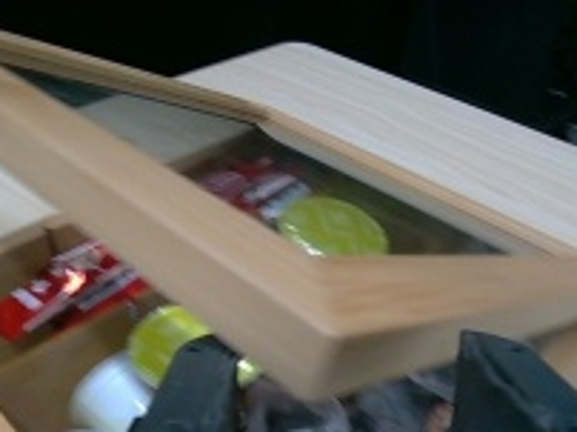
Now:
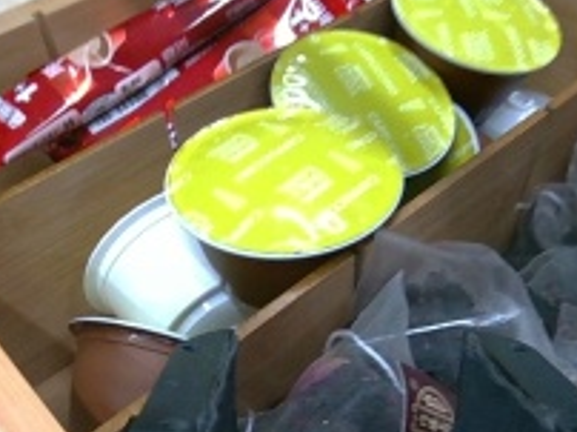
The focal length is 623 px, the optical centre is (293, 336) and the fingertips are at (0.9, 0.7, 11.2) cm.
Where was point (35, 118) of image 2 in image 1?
[45, 302]
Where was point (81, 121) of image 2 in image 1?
[76, 304]
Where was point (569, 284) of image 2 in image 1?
[387, 407]
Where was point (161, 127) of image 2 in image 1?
[126, 309]
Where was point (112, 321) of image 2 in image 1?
out of view
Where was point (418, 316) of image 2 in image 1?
[281, 428]
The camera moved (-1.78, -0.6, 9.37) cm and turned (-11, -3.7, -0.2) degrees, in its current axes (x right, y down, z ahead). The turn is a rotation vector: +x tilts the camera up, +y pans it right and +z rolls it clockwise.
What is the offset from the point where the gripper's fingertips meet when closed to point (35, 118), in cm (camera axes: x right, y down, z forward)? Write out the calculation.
Same point in image 1: (45, 302)
Lens distortion: small
Without the rotation = (45, 302) rotated by (11, 3.7, 0.2) degrees = (84, 181)
Disparity in y = 181 − 118 = 63 px
Pixels from centre = 181 − 336 = -155 px
Depth = (focal length × move down − pixels from centre × move ahead) ÷ disparity = (623 × (-0.6) − (-155) × 9.37) ÷ 63 = (-373.8 − (-1452.35)) ÷ 63 = 1078.55 ÷ 63 = 17.1 cm
Right of the camera = (x − centre x) × depth ÷ focal length = (35 − 293) × 17.1 ÷ 623 = -7.1 cm
Down from the camera = (y − centre y) × depth ÷ focal length = (118 − 336) × 17.1 ÷ 623 = -6.0 cm
From the fingertips = (right, down, depth) − fingertips = (-7.1, -6.0, 17.1) − (0.9, 0.7, 11.2) = (-8.0, -6.7, 5.9) cm
Between the fingers? no
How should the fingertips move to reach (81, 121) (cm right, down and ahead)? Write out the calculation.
Same point in image 1: (76, 304)
Lens distortion: small
Without the rotation = (76, 304) rotated by (11, 3.7, 0.2) degrees = (115, 183)
Disparity in y = 183 − 121 = 62 px
Pixels from centre = 183 − 336 = -153 px
Depth = (focal length × move down − pixels from centre × move ahead) ÷ disparity = (623 × (-0.6) − (-153) × 9.37) ÷ 62 = (-373.8 − (-1433.61)) ÷ 62 = 1059.81 ÷ 62 = 17.1 cm
Right of the camera = (x − centre x) × depth ÷ focal length = (81 − 293) × 17.1 ÷ 623 = -5.8 cm
Down from the camera = (y − centre y) × depth ÷ focal length = (121 − 336) × 17.1 ÷ 623 = -5.9 cm
From the fingertips = (right, down, depth) − fingertips = (-5.8, -5.9, 17.1) − (0.9, 0.7, 11.2) = (-6.7, -6.6, 5.9) cm
Between the fingers? no
